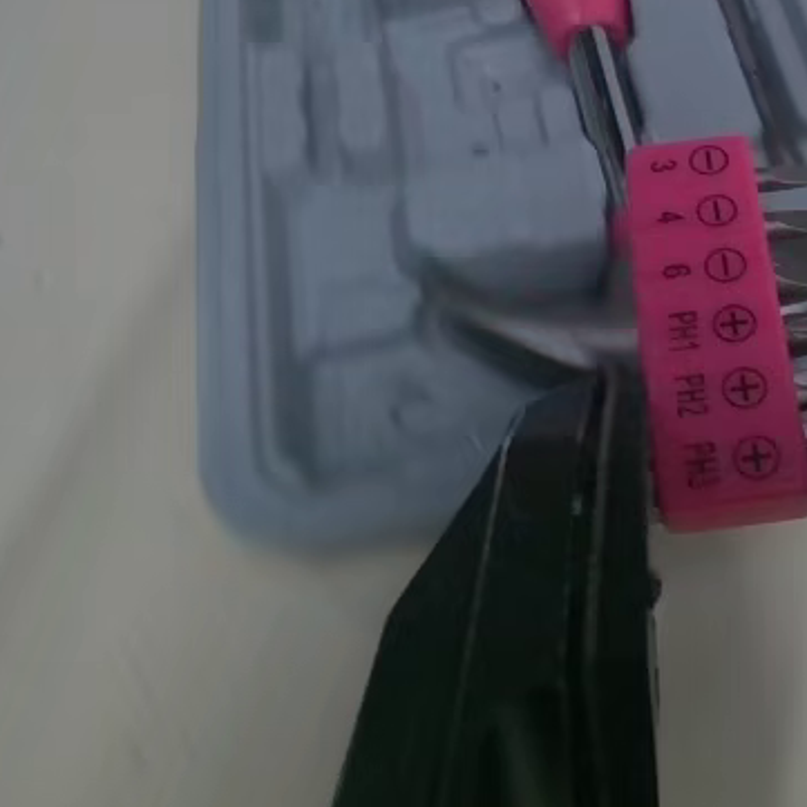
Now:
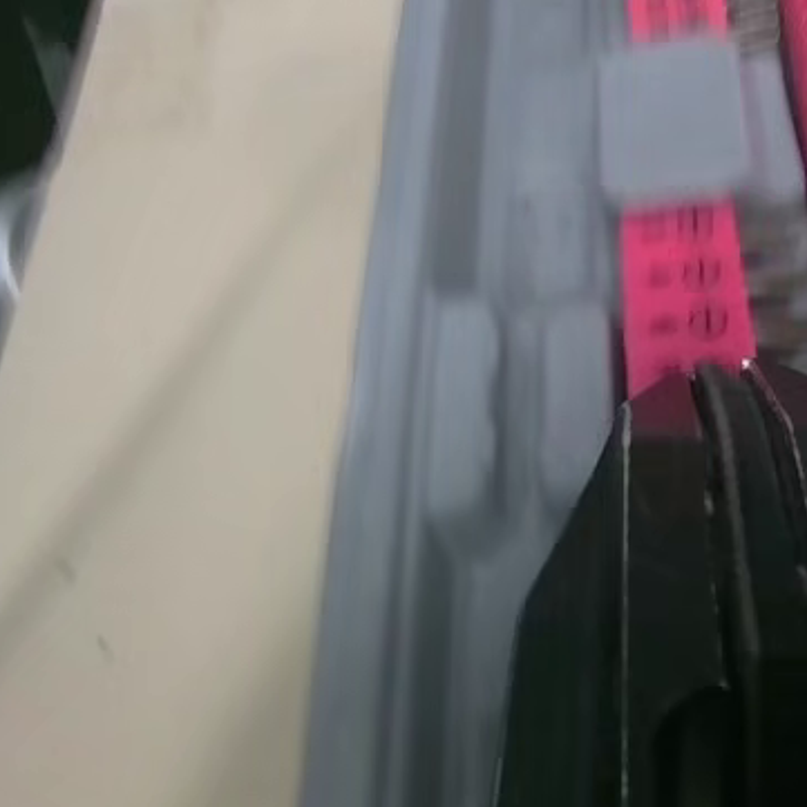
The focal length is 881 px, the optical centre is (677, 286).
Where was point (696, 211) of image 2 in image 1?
out of view
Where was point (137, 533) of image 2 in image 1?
[44, 243]
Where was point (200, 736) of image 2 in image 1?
[118, 350]
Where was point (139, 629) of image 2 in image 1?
[58, 299]
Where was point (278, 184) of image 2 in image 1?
[115, 7]
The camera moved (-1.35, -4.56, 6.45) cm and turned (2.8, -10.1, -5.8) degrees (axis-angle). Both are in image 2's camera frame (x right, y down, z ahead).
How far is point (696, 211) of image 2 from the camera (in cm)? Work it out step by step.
Same point in image 1: out of view, so can't triangulate
Depth by eye ~ 11.9 cm
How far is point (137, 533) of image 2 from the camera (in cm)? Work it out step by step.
Same point in image 1: (44, 243)
Lens distortion: too large to triangulate
Depth by eye ~ 12.4 cm
